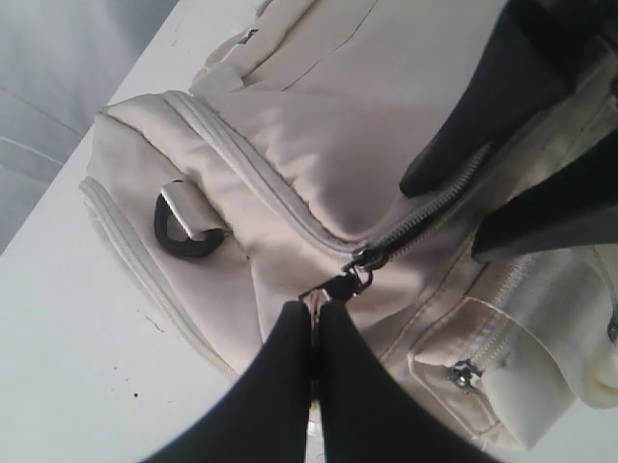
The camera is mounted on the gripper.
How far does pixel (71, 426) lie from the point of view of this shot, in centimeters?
44.4
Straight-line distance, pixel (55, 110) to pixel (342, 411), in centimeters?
65.8
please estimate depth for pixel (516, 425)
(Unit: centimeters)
19.7
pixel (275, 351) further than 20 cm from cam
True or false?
False
